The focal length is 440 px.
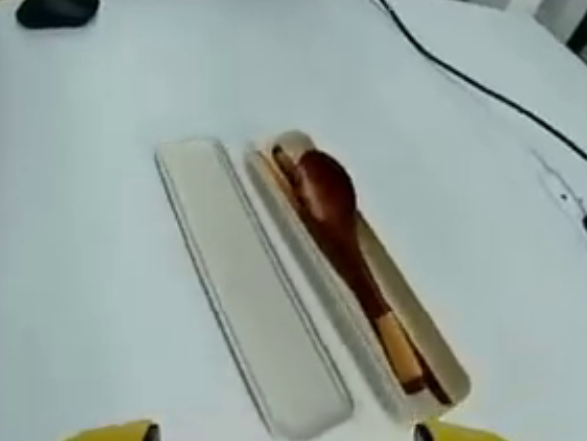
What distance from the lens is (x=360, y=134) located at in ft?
1.357

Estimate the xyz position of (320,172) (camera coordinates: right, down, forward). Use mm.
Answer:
(20, -35, 319)

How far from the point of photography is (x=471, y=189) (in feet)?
1.348

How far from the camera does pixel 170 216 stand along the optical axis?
303 mm

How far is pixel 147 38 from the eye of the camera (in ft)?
1.414

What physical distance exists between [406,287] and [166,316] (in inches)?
6.19

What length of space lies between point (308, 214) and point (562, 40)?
14.831ft

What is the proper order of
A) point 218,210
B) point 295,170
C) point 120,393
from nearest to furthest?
point 120,393 < point 218,210 < point 295,170

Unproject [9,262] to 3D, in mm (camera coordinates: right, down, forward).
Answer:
(-186, 27, 246)

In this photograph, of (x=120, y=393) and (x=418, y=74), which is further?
(x=418, y=74)

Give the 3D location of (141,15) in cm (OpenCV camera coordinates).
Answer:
(-17.7, -24.2, 45.8)

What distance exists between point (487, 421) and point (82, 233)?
30.9 cm

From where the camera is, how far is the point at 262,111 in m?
0.397

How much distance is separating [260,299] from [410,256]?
0.129m

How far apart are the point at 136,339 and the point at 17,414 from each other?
0.087 meters

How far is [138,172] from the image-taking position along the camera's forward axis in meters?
0.319

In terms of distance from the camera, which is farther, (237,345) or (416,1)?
(416,1)

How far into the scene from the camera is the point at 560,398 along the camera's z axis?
0.954 ft

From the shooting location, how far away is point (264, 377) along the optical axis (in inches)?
9.84

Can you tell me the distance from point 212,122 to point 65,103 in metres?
0.134

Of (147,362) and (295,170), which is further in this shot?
(295,170)

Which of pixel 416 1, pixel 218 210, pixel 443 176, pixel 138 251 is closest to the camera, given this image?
pixel 138 251

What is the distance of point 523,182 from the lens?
1.468ft
